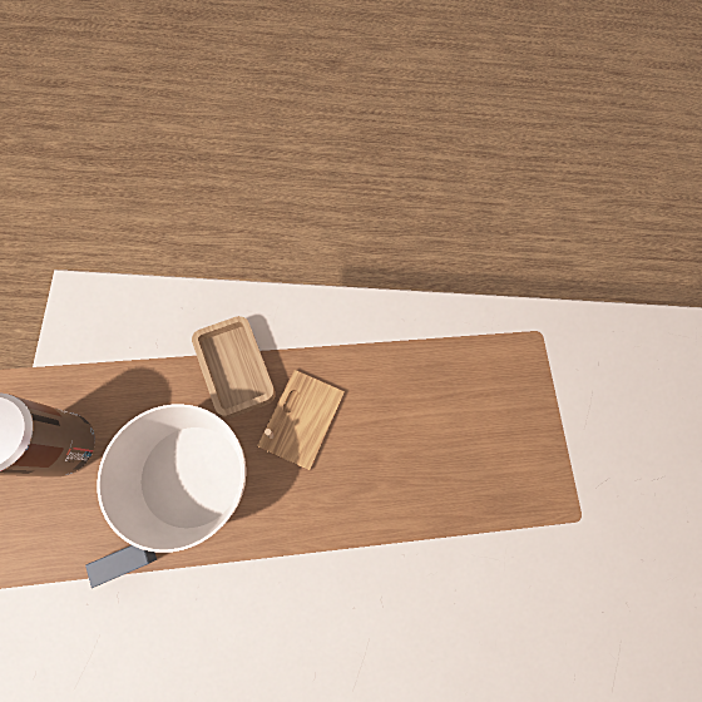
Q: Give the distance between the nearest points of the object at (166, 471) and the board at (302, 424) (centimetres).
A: 1.9
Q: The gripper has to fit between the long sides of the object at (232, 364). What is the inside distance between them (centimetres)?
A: 5.1
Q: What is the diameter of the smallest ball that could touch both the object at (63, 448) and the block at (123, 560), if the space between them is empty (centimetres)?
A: 9.1
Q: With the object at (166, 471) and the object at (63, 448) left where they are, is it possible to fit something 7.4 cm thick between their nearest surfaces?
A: No.
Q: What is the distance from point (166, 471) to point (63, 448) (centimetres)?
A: 9.9
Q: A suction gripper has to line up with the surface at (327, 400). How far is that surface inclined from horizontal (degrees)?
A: 0
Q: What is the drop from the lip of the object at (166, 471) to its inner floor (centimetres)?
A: 7.0
